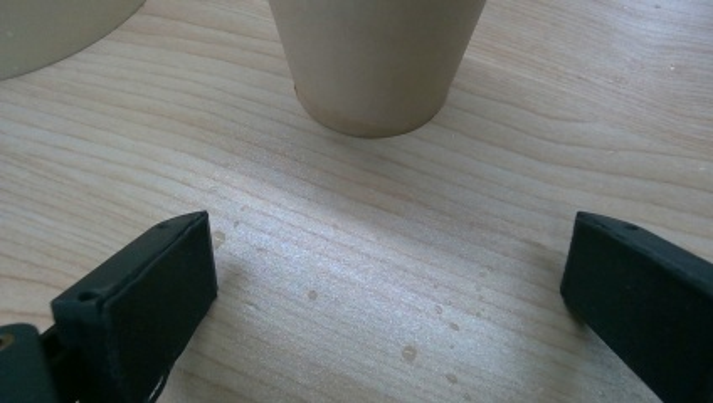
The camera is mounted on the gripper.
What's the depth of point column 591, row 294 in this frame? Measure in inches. 3
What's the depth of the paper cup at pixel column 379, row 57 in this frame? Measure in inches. 3
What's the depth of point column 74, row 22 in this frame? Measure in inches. 5
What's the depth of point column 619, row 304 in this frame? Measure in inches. 3
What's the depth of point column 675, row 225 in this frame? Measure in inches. 4
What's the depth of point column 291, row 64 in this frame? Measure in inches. 4
